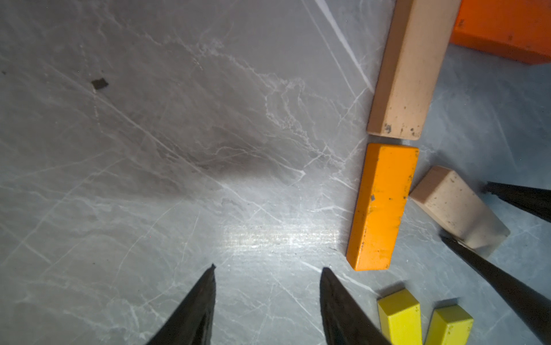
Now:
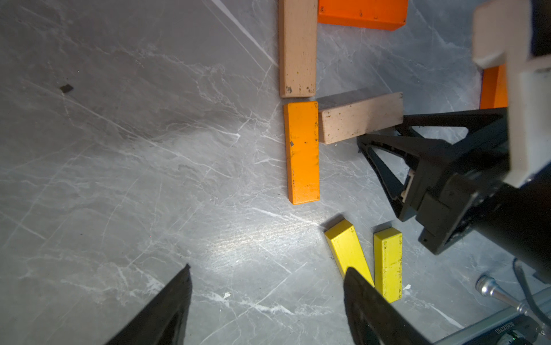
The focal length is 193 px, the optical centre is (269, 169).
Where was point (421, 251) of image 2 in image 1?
[483, 335]
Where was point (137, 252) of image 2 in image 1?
[155, 292]
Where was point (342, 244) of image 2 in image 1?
[400, 323]
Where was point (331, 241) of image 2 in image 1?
[386, 315]
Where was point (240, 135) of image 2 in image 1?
[305, 173]
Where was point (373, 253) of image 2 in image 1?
[427, 330]
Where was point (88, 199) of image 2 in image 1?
[107, 224]
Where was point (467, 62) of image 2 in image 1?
out of view
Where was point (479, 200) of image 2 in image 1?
out of view
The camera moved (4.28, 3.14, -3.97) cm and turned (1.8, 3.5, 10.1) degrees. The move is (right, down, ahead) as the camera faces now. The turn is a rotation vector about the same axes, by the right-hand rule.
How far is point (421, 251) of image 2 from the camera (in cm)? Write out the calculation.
Same point in image 1: (483, 335)
Lens distortion: small, but non-square pixels can throw off triangulation
Estimated depth ≈ 26.2 cm
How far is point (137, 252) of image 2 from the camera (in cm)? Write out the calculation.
Same point in image 1: (155, 292)
Lens distortion: small, but non-square pixels can throw off triangulation
Estimated depth ≈ 16.8 cm
